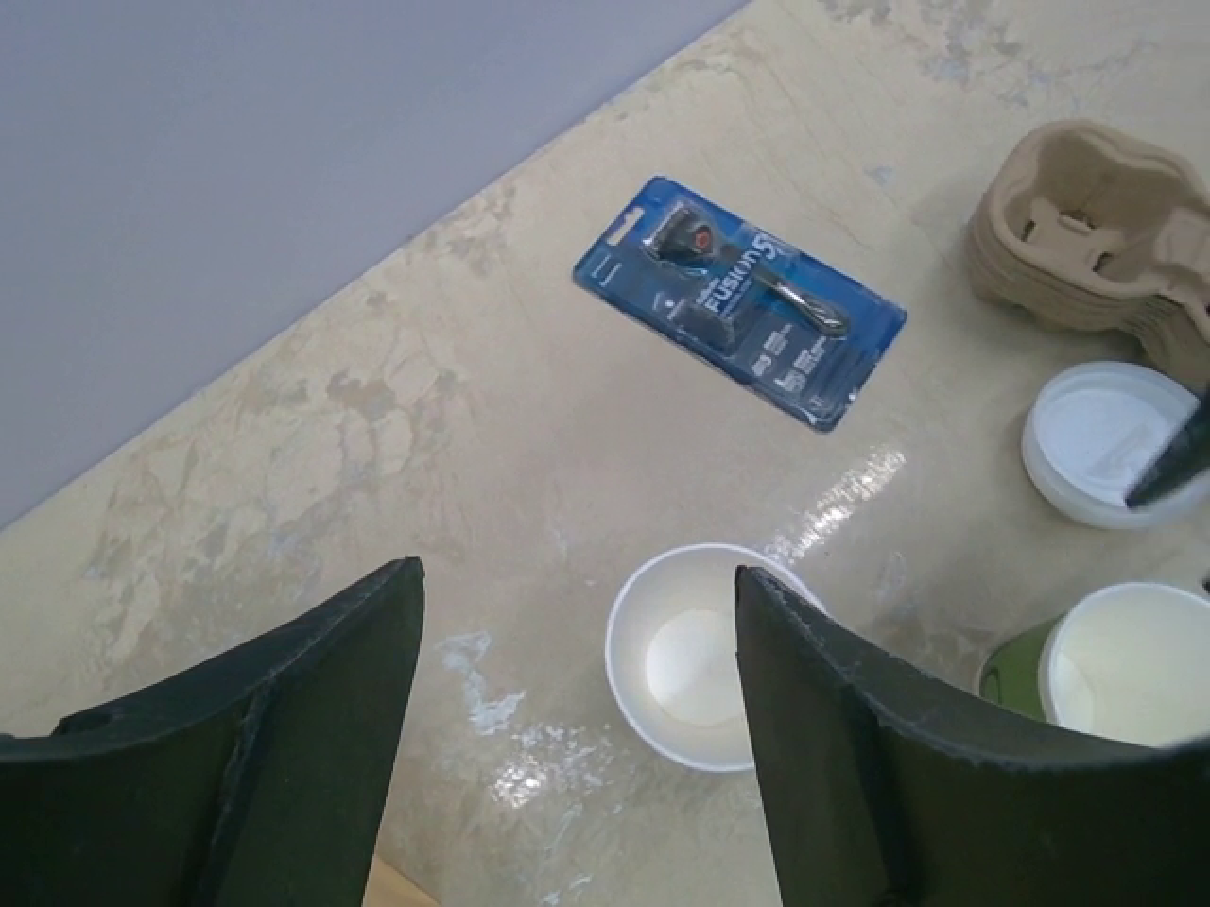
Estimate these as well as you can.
Order the single cup and the lid by distance to the camera: which is closest?
Answer: the single cup
Can I get the width of the blue razor pack, in cm?
Answer: about 9 cm
If you stretched a string from the single cup at (x=1135, y=662) straight to the lid at (x=1116, y=439), how long would it be, in cm?
Answer: about 13 cm
